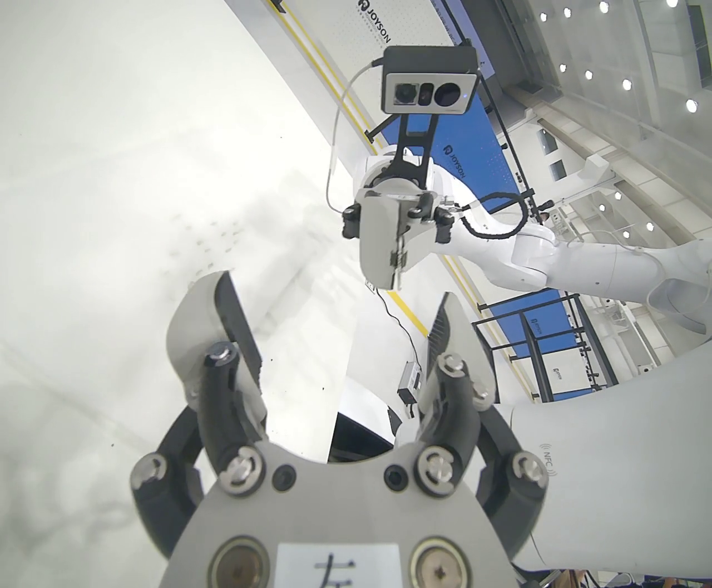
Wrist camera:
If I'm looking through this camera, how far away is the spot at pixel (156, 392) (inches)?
7.8 inches.
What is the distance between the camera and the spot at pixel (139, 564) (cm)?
Roughly 15.7 centimeters from the viewpoint.
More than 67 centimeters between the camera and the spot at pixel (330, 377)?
no
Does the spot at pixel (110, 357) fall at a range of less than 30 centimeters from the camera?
yes
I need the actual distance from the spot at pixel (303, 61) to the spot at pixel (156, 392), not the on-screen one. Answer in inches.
About 118.7 inches, straight-line.
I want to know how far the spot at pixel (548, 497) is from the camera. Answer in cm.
Estimated at 29.4 centimeters.
